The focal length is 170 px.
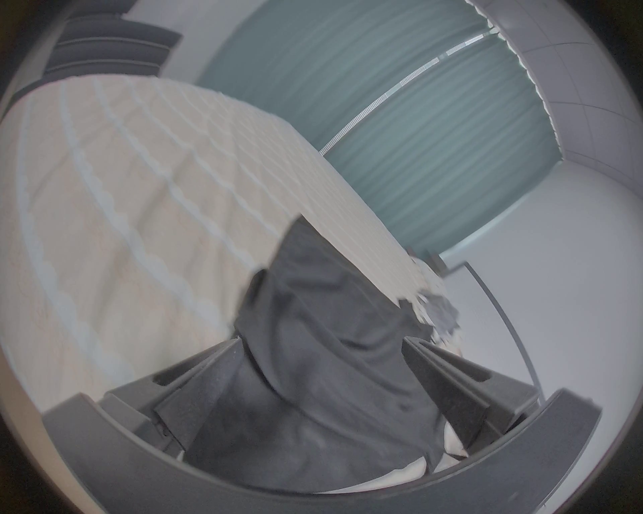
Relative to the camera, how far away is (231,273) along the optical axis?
0.163 metres

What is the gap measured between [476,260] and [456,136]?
1.263m

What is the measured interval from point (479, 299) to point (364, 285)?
155.8 centimetres

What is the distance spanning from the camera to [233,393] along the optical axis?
99 mm

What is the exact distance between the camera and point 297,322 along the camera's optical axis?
0.182 meters

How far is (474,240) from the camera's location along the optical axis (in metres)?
1.661

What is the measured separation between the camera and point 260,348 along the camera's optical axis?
0.441 ft

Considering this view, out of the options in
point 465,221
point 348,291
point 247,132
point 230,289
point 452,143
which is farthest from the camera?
point 465,221

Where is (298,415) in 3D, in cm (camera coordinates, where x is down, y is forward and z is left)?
(13.6, 11.7, 1.9)

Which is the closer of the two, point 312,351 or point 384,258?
point 312,351

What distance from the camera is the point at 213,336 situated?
117 millimetres

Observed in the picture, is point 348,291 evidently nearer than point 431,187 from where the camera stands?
Yes

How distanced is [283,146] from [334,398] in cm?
70.0

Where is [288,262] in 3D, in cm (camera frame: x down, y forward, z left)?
(0.7, 23.2, 4.3)

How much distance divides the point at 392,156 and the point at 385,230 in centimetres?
72.5

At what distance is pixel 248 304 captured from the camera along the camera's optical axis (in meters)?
0.157

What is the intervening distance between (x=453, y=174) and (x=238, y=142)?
1.824 metres

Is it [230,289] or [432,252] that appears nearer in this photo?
[230,289]

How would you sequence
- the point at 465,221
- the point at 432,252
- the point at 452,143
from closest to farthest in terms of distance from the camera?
the point at 452,143 → the point at 465,221 → the point at 432,252

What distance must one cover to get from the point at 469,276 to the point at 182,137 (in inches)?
83.77

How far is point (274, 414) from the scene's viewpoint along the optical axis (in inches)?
4.15

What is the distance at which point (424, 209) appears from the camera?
155.9cm

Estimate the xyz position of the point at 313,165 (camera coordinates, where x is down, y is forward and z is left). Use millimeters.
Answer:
(-414, 727, 31)
